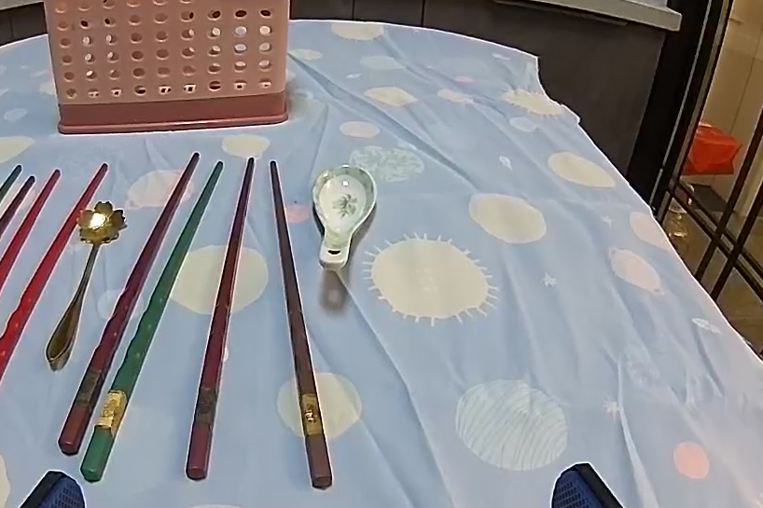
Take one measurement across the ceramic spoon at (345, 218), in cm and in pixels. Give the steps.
True span ~ 3.3 cm
Endpoints: (313, 218), (370, 218)
Apparent span = 370 - 313 = 57 px
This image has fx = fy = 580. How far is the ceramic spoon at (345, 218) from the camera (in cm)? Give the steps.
Distance from the camera = focal length * true span / apparent span = 580 * 3.3 / 57 = 33.6 cm
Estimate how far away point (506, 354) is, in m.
0.259
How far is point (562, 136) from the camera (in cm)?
45.5
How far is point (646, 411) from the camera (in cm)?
23.4
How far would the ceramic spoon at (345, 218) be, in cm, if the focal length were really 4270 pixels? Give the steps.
Distance from the camera = focal length * true span / apparent span = 4270 * 3.3 / 57 = 247.2 cm
